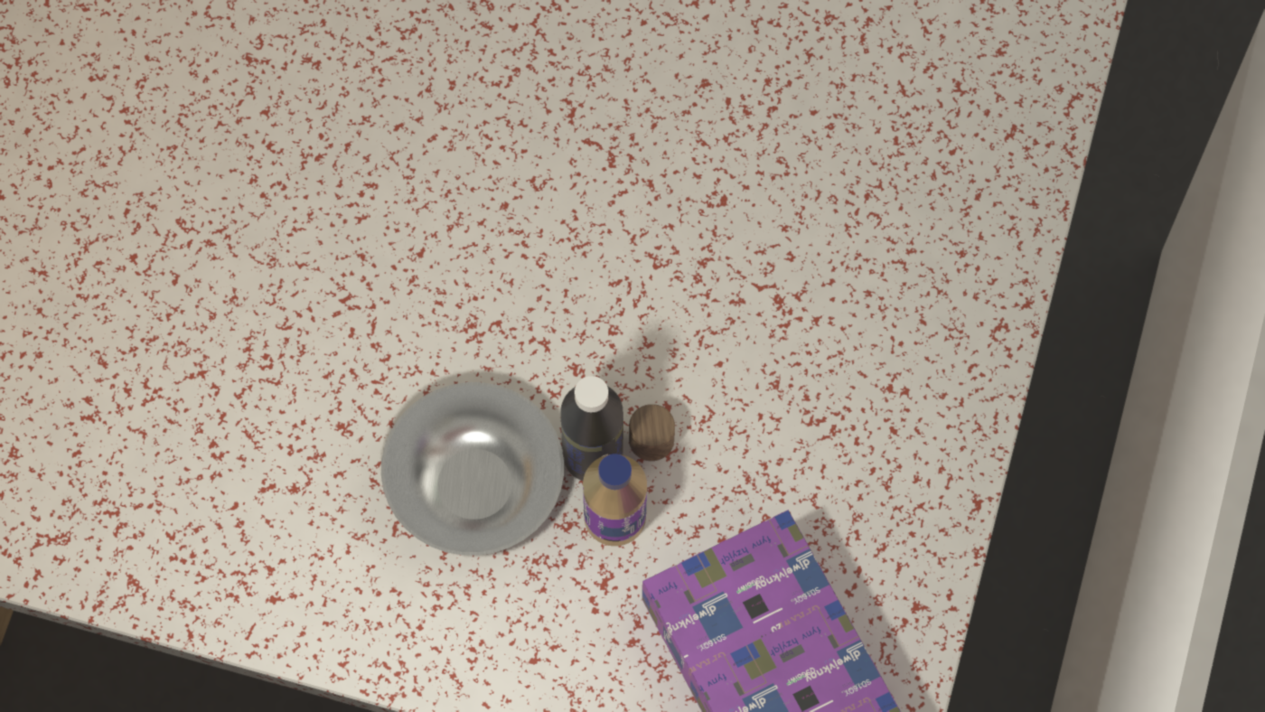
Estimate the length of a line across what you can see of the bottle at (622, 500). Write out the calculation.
True size ≈ 5.7 cm
Endpoints: (584, 500), (646, 500)
Size in the image = 646 − 584 = 62 px
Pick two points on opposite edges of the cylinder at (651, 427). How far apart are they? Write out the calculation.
True size ≈ 5.4 cm
Endpoints: (651, 404), (651, 461)
Size in the image = 461 − 404 = 57 px
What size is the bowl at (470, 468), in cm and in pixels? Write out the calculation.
True size ≈ 17.0 cm
Endpoints: (381, 468), (563, 468)
Size in the image = 563 − 381 = 182 px
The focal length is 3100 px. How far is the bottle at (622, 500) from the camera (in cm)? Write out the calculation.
Distance = focal length × true size / size in the image = 3100 × 5.7 / 62 = 285.0 cm
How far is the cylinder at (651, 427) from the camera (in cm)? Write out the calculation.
Distance = focal length × true size / size in the image = 3100 × 5.4 / 57 = 293.7 cm
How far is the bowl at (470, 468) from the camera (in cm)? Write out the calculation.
Distance = focal length × true size / size in the image = 3100 × 17.0 / 182 = 289.6 cm
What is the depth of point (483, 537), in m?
2.91
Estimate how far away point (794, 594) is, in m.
2.84
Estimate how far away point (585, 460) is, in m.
2.88
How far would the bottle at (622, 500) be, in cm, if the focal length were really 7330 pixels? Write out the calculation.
Distance = focal length × true size / size in the image = 7330 × 5.7 / 62 = 673.9 cm
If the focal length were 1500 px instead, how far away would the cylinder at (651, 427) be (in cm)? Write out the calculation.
Distance = focal length × true size / size in the image = 1500 × 5.4 / 57 = 142.1 cm
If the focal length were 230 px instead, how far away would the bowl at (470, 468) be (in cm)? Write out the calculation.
Distance = focal length × true size / size in the image = 230 × 17.0 / 182 = 21.5 cm
